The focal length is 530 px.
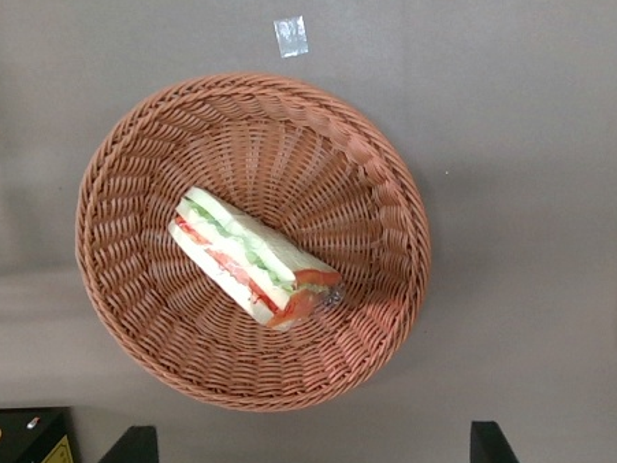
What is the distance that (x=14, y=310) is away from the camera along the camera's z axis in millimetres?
551

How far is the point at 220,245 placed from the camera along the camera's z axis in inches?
16.69

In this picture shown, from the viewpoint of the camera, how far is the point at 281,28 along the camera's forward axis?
45.3 cm

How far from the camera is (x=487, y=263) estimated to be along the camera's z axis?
0.48m

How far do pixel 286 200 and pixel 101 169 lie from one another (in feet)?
0.50

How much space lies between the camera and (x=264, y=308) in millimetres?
388

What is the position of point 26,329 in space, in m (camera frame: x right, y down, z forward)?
(-0.283, 0.099, 0.556)

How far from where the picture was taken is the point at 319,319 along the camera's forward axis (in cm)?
50.5

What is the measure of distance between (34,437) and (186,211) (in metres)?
0.27

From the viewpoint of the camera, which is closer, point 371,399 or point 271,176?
point 271,176

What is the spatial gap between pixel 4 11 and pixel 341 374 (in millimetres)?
429

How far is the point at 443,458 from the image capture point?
542 millimetres

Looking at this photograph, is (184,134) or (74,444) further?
(74,444)

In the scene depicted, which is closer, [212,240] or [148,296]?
[212,240]

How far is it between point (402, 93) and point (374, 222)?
0.12m

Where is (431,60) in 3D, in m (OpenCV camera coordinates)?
(0.105, -0.145, 0.445)

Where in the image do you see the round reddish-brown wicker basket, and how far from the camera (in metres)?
(142, 313), 0.501 metres

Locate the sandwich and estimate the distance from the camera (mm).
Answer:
(252,259), 401 mm

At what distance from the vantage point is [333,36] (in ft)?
1.48
